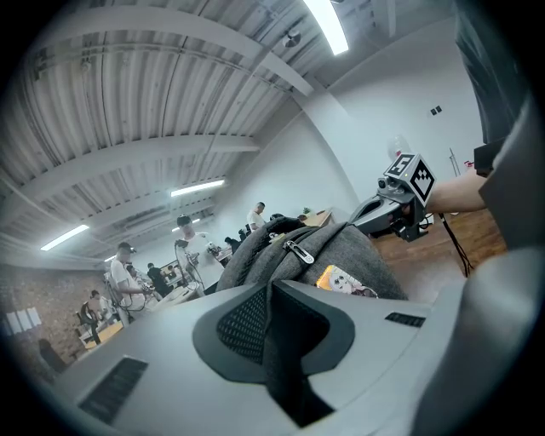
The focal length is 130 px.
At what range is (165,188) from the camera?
264.0 centimetres

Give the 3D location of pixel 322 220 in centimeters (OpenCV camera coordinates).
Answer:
(84.7, 7.5, 199.8)

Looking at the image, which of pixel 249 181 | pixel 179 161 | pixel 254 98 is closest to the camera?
pixel 254 98

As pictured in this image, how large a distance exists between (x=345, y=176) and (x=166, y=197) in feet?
13.09

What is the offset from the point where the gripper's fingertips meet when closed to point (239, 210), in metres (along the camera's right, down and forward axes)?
(-0.982, -0.206, 3.958)

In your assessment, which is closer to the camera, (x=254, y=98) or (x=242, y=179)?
(x=254, y=98)

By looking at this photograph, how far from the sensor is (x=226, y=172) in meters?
3.78

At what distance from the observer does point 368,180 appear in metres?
1.70

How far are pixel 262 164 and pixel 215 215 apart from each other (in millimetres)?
3014

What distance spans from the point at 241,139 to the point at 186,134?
45.29 inches

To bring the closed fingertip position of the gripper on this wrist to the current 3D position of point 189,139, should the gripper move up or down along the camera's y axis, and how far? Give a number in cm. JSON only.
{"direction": "up", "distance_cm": 128.2}

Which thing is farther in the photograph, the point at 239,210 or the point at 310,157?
the point at 239,210

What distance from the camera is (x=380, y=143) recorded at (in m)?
1.43

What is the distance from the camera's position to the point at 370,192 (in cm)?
173.1

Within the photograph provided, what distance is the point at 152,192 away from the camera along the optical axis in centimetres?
238.8

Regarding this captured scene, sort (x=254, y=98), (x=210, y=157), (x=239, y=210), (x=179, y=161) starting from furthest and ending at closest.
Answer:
(x=239, y=210)
(x=210, y=157)
(x=179, y=161)
(x=254, y=98)

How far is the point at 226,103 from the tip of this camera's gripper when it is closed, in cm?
235.1

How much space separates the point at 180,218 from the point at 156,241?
12.898 feet

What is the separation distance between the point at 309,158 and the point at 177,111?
233.9cm

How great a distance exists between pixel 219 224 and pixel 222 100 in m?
4.36

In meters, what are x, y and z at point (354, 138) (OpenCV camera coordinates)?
(1.304, -1.192, 1.603)

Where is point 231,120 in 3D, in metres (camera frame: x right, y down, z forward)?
(-0.693, -1.702, 1.948)

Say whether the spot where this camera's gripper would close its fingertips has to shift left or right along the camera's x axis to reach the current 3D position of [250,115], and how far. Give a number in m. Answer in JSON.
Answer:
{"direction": "left", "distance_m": 0.373}

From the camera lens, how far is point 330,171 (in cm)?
223.5

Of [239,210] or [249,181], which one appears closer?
[249,181]

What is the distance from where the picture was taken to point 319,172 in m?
2.36

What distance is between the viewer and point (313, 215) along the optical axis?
2.58 metres
